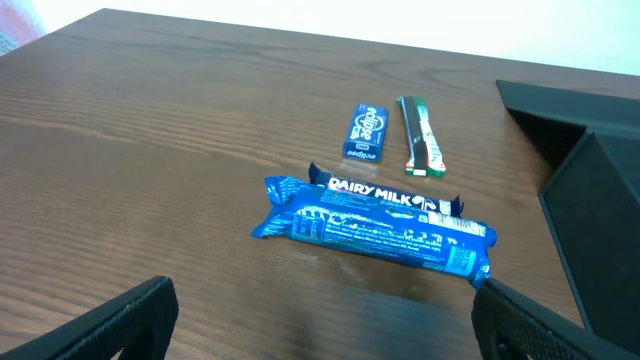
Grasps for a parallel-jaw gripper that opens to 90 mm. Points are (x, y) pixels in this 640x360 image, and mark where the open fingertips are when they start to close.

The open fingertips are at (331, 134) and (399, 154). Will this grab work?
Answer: Yes

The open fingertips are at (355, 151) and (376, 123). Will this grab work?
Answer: No

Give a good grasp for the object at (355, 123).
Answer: [[340, 132], [392, 141]]

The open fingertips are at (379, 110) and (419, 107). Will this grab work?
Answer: No

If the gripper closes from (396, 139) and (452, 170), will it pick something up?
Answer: Yes

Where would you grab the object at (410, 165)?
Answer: [[393, 135], [437, 132]]

